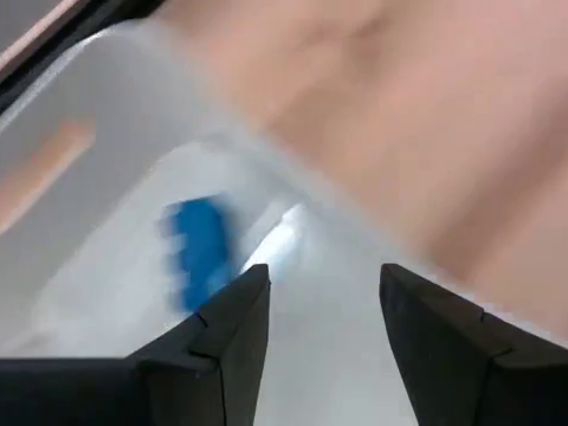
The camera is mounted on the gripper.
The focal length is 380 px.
1. What is the distance between the camera and the surface at (418,156)?
Options: 34.4 cm | 19.6 cm | 60.4 cm
19.6 cm
2. How far are the surface at (431,136) and the surface at (352,253) from each other?
Options: 18.4 cm | 28.9 cm | 7.4 cm | 11.7 cm
7.4 cm
3. The surface at (1,98) or the surface at (207,342), farther from camera?
Options: the surface at (1,98) | the surface at (207,342)
the surface at (1,98)
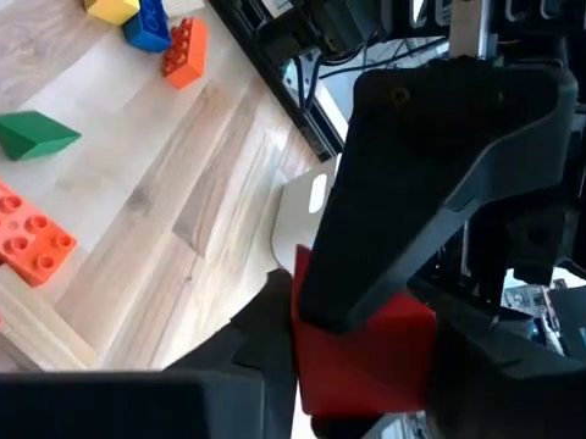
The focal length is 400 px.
4. What is the distance between the camera and the surface at (329,388)?
Options: 8.4 cm | 5.1 cm
8.4 cm
5. How far are the surface at (349,144) and the surface at (399,296) from each other?
Options: 4.6 cm | 7.0 cm
4.6 cm
6. The surface at (288,278) or the surface at (399,296), farther from camera?
Options: the surface at (399,296) | the surface at (288,278)
the surface at (288,278)
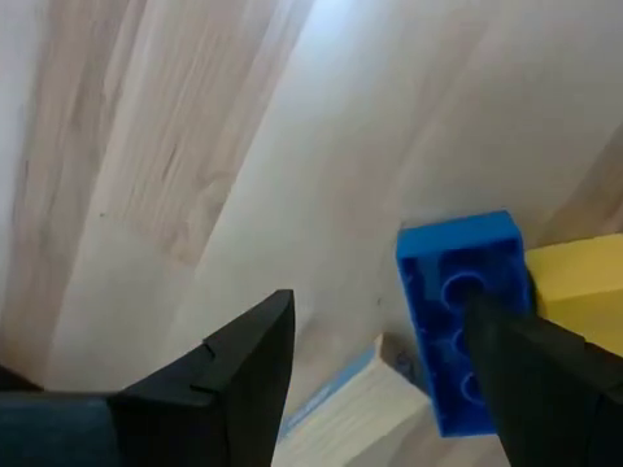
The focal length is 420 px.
7. What is the distance between the camera and the surface at (245,31)?
Options: 12.1 cm | 5.9 cm | 24.5 cm
12.1 cm
8. How far are the surface at (245,31) and the surface at (148,101) from each other?
Options: 4.0 cm | 2.3 cm | 11.6 cm | 6.8 cm
4.0 cm
9. The surface at (534,407) or the surface at (427,251), farther from camera?
Options: the surface at (534,407) | the surface at (427,251)
the surface at (427,251)
